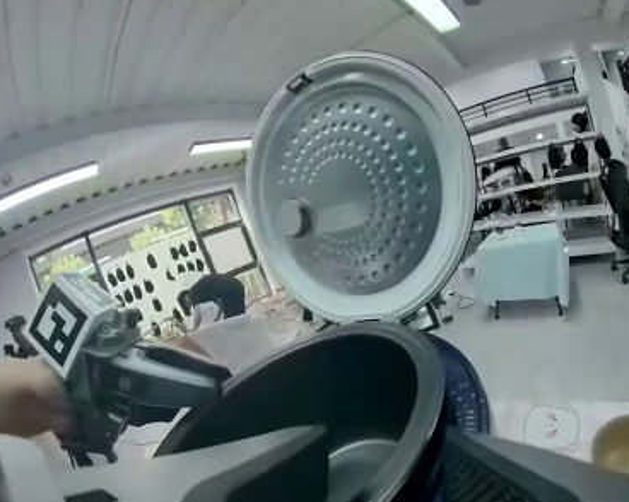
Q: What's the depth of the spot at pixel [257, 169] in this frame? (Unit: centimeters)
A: 32.6 centimeters
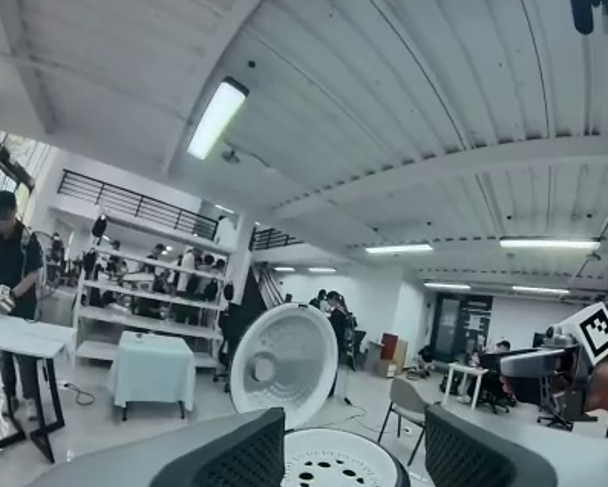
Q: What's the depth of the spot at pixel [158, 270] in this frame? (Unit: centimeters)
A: 308.7 centimeters
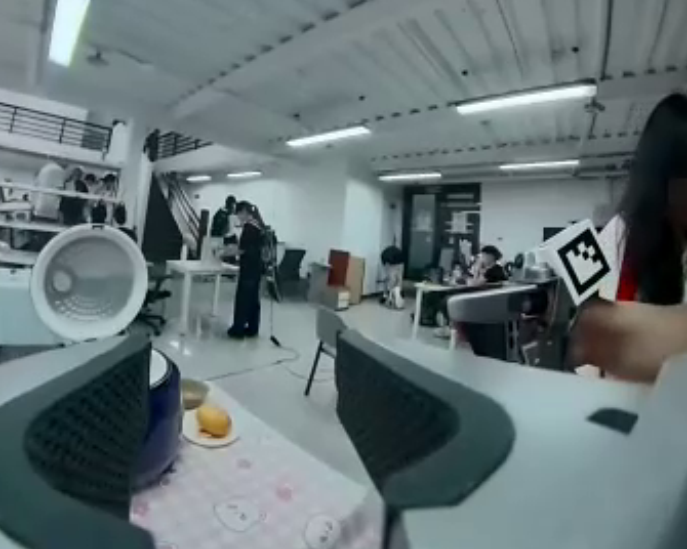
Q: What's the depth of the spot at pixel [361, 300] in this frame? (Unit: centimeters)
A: 572.2 centimeters
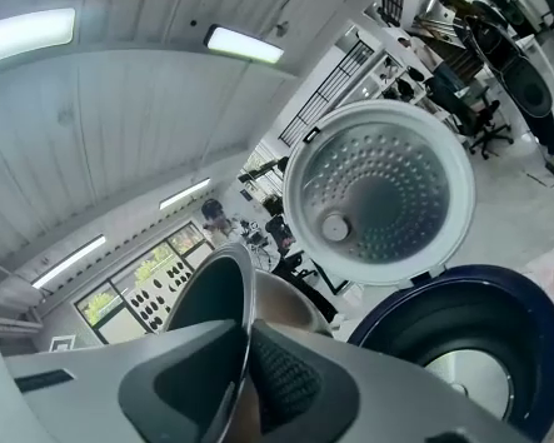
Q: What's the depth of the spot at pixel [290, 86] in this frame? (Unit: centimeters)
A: 319.8 centimeters
